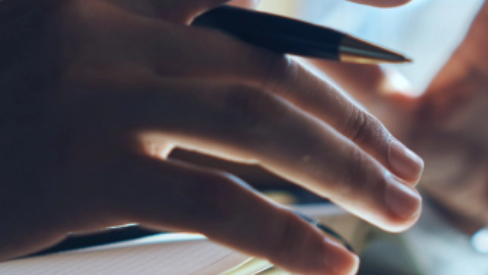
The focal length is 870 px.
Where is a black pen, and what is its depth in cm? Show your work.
Position in the image: (297, 37)
Edge pixels: (197, 17), (410, 63)
Apparent span = √((410 − 197)² + (63 − 17)²) = 218 px
Physical span ≈ 5.8 cm
Depth = focal length × physical span / apparent span = 870 × 5.8 / 218 = 23.1 cm
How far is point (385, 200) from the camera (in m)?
0.242
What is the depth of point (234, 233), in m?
0.233
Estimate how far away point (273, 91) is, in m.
0.245
